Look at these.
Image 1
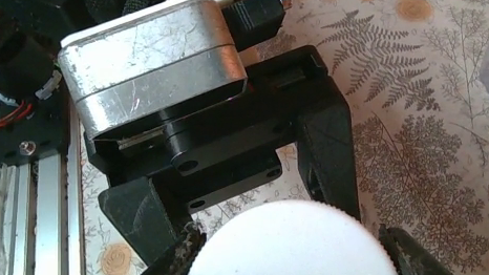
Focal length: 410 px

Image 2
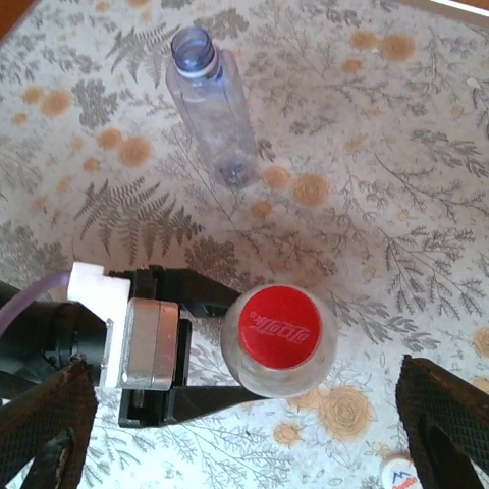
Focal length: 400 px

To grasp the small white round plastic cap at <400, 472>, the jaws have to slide right.
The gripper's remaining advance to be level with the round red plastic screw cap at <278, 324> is 2.5 in.
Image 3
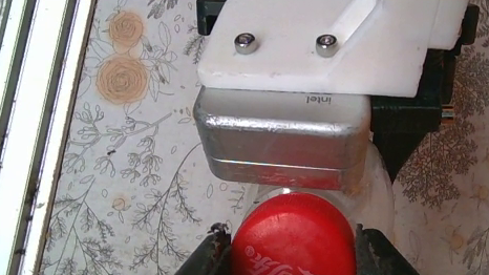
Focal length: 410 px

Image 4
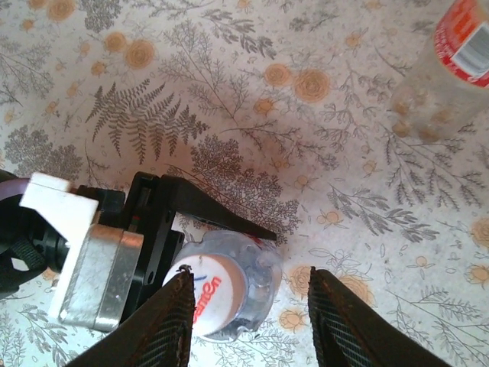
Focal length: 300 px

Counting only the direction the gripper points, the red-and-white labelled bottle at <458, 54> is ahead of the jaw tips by 4.5 in.
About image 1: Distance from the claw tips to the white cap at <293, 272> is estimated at 0.9 in.
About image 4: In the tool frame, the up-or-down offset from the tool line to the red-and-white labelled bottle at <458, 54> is 2.5 in up.
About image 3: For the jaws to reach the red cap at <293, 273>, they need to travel 0.0 in right, 0.1 in down and 0.2 in back.
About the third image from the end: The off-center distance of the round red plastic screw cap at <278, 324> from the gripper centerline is 0.6 in right.
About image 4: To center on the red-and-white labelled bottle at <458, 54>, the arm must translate right.
